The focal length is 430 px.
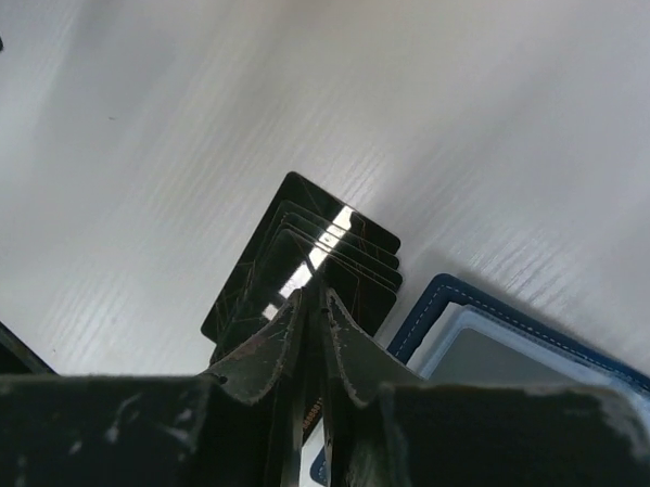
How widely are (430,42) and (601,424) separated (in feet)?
0.49

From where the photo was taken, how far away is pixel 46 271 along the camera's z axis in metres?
0.21

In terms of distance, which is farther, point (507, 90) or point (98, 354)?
point (98, 354)

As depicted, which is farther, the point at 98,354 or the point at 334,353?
the point at 98,354

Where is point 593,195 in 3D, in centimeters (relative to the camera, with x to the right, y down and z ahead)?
(9.5, -1.7, 15.0)

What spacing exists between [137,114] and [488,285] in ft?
0.53

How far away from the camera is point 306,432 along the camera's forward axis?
0.19m

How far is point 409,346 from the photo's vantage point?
0.16 meters

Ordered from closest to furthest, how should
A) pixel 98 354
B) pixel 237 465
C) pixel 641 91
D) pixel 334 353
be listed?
pixel 237 465 → pixel 334 353 → pixel 641 91 → pixel 98 354

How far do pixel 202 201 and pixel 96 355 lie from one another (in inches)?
3.89

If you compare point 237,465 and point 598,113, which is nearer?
point 237,465

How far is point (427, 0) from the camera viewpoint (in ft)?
0.49

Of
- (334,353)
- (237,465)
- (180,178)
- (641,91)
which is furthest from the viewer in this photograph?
(180,178)

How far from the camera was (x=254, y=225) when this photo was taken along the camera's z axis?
179 mm

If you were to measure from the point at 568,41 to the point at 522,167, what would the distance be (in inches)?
1.74

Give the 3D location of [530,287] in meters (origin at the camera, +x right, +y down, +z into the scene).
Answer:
(0.077, 0.017, 0.160)

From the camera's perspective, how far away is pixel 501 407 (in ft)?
0.11

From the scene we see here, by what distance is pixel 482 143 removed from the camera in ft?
0.51

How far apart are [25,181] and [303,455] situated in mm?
183

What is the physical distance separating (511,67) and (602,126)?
0.04m

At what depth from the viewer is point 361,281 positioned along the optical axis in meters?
0.17

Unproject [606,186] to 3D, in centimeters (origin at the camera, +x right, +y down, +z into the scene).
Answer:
(9.9, -2.0, 14.9)

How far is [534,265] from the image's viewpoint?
0.519 ft
